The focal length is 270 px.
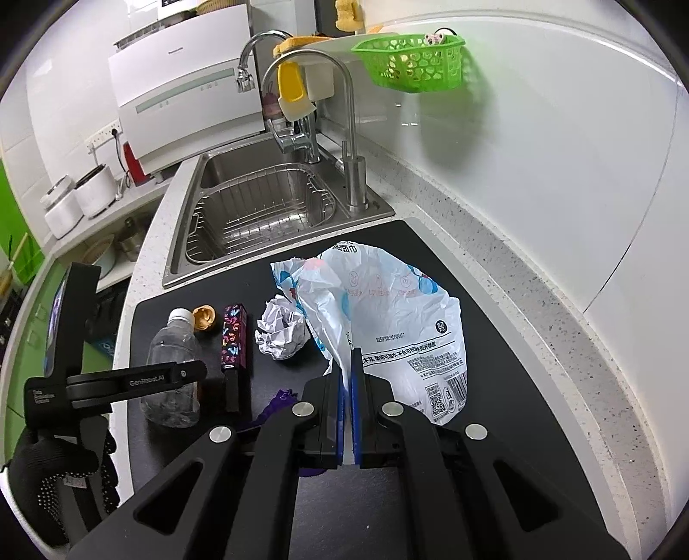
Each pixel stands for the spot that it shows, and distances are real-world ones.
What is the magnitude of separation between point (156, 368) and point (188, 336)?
0.322ft

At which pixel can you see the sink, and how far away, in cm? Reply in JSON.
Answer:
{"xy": [259, 206], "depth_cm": 65.4}

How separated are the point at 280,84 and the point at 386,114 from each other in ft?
0.692

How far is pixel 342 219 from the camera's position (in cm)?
43.1

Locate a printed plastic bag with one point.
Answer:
(388, 318)

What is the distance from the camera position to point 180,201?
54.9 centimetres

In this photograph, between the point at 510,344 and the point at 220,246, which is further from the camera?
the point at 220,246

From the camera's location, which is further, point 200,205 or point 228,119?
point 228,119

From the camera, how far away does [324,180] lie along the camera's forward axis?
53.8cm

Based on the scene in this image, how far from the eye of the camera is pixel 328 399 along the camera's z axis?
0.089 metres

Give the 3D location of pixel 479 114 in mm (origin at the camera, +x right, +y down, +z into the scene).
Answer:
(159, -214, 236)

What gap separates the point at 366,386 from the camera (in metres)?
0.094

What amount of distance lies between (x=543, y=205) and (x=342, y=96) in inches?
23.04

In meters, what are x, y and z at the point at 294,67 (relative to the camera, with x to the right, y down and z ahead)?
(-0.085, -0.361, 0.304)

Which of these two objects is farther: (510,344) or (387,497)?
(510,344)

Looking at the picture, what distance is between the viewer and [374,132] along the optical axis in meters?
0.497

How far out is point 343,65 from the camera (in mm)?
262

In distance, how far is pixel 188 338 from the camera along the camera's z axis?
0.225 meters

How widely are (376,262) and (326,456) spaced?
0.110 metres
